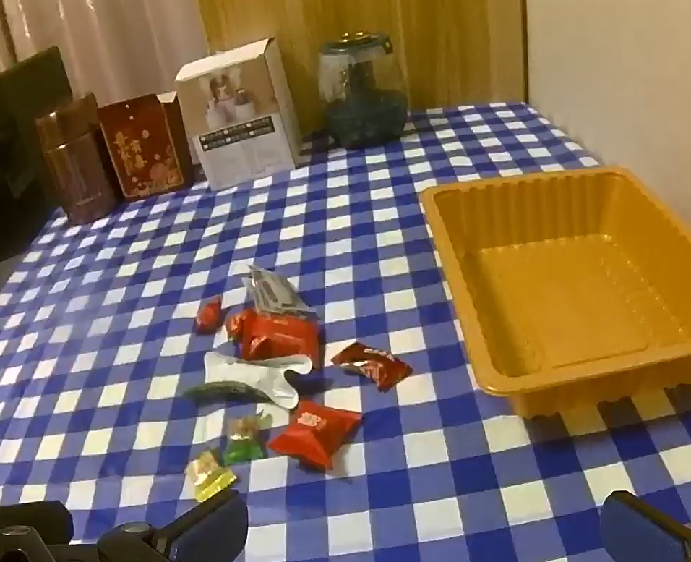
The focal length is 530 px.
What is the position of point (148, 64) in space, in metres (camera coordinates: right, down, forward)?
(-0.663, -0.727, 1.615)

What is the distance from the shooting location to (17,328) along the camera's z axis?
1.988ft

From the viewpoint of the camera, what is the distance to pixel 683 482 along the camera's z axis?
0.275 meters

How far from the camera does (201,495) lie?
35.0 centimetres

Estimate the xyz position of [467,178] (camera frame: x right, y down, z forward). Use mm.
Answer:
(151, -133, 668)

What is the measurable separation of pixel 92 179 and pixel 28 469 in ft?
1.709

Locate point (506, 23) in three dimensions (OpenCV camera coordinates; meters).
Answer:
(0.250, -0.441, 0.808)

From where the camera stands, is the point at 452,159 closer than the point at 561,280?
No

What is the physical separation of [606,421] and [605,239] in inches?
9.51

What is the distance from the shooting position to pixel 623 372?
0.311 meters

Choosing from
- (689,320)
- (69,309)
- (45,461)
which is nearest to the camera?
(689,320)

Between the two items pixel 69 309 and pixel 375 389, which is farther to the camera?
pixel 69 309

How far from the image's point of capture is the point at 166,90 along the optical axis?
167.2 cm

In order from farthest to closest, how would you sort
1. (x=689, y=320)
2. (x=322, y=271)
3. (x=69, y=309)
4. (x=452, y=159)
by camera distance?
(x=452, y=159) > (x=69, y=309) > (x=322, y=271) > (x=689, y=320)

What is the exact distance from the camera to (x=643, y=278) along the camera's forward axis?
0.445 m

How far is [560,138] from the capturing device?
0.731 metres

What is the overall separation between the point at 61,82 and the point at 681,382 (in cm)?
130.9

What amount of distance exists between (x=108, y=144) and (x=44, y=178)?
0.331 metres

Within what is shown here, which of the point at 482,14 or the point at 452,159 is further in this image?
the point at 482,14

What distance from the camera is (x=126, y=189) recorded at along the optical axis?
0.827 meters

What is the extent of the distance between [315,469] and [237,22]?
2.334 feet

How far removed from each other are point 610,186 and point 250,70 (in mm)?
486

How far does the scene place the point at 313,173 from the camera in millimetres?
770
